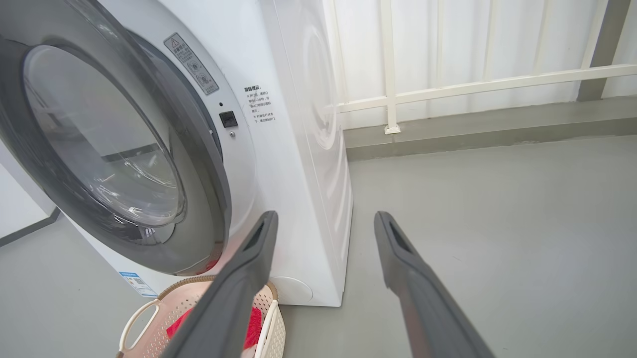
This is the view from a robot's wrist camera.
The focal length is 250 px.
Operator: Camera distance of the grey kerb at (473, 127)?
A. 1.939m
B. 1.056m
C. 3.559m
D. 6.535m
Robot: B
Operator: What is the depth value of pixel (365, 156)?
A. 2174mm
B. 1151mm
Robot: B
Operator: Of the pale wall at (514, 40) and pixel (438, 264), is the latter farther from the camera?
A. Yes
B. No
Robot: B
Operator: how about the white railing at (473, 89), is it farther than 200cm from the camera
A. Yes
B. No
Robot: B
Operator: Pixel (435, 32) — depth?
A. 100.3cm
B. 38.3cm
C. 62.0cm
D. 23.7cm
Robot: A
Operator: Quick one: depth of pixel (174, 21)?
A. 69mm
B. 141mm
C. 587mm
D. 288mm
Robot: D
